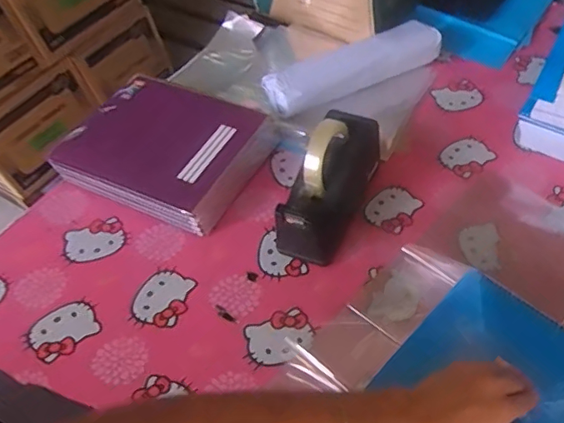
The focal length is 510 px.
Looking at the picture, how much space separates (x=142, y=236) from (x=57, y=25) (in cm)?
144.4

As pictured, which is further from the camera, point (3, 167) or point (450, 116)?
point (3, 167)

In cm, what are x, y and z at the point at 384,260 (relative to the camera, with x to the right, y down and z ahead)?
(14.0, 6.6, 68.8)

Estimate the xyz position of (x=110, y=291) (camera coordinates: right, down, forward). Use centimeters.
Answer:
(-22.5, 11.2, 74.7)

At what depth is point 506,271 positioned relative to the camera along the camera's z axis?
2.117 ft

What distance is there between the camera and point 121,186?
78.8 centimetres

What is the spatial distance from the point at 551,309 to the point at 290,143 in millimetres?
482

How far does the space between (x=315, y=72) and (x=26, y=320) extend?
0.55m

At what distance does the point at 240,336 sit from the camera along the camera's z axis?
0.66 m

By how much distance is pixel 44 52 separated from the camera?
1.97 m

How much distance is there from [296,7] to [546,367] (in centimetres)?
80.5

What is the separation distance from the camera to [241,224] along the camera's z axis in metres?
0.78

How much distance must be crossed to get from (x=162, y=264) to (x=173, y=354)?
14.1cm

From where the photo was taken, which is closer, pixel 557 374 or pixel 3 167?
pixel 557 374

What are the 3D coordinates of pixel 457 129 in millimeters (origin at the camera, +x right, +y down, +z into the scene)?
(289, -135, 833)

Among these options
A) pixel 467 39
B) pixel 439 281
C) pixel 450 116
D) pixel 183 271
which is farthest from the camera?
pixel 467 39

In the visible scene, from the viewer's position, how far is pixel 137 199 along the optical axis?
0.79 meters

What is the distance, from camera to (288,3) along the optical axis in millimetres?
1041

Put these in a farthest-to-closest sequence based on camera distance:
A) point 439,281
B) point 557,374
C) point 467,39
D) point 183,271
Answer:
point 467,39 > point 183,271 > point 439,281 > point 557,374

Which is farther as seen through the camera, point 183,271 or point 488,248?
point 183,271

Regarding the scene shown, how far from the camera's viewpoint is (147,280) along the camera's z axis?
0.74 m

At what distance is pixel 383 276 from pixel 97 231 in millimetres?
428

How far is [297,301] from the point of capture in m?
0.68
